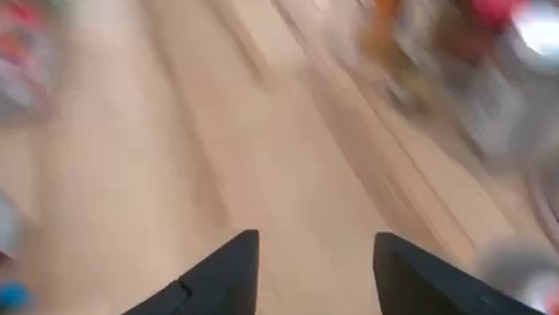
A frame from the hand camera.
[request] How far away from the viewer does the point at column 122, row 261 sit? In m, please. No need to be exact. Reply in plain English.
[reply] The range from the camera to the point at column 122, row 261 is 0.29 meters.
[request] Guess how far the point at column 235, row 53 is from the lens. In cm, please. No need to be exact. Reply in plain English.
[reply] Measured from the camera, the point at column 235, row 53 is 44 centimeters away.
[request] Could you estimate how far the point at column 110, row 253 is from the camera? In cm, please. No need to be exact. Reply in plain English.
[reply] The depth of the point at column 110, row 253 is 29 centimeters.
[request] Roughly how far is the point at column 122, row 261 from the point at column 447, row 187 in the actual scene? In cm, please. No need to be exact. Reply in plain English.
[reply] The direct distance between the point at column 122, row 261 and the point at column 447, row 187 works out to 25 centimeters.
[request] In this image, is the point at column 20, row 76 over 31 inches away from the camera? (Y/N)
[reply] N.
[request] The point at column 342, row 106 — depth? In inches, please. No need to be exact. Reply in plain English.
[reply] From the viewpoint of this photo, the point at column 342, row 106 is 15 inches away.
